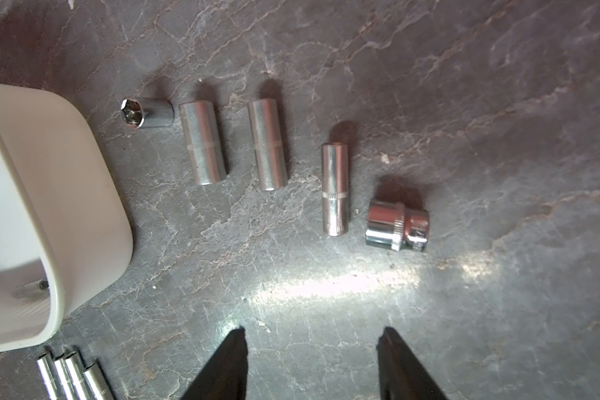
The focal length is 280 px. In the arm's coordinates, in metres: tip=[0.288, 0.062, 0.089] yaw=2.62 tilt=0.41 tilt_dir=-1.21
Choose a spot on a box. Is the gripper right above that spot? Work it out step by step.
Box: at (57, 185)
Spot straight below the gripper: (352, 250)
Error right in the image ~ -0.175 m
Error up in the image ~ 0.034 m
Image right, in the arm's axes = (cos(yaw), sin(yaw)) = (cos(2.62), sin(2.62)) = (-0.867, 0.498)
Image up, in the arm's axes = (-sin(yaw), cos(yaw)) = (-0.498, -0.867)
Move = error right * image right + error up * image up = -0.175 * (-0.867, 0.498) + 0.034 * (-0.498, -0.867) = (0.135, -0.117) m
Target = tip + move = (0.288, 0.062) + (0.135, -0.117) = (0.423, -0.055) m
Distance to move = sqrt(0.135**2 + (-0.117)**2) = 0.179 m
Lined up (within 0.02 m)? 0.179 >= 0.02, so no
